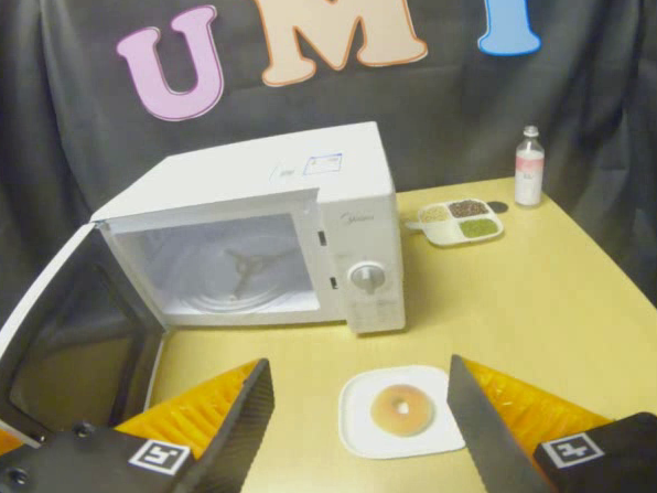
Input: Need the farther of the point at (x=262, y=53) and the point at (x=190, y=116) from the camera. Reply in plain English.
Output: Farther: the point at (x=190, y=116)
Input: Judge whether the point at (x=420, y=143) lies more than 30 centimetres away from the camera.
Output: Yes.
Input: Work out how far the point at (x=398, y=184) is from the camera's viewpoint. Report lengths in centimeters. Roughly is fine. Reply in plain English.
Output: I'd say 82 centimetres.
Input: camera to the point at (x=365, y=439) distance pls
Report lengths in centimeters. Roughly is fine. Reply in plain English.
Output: 35 centimetres, roughly.
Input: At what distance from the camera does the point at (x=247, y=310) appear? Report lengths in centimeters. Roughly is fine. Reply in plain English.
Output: 53 centimetres.
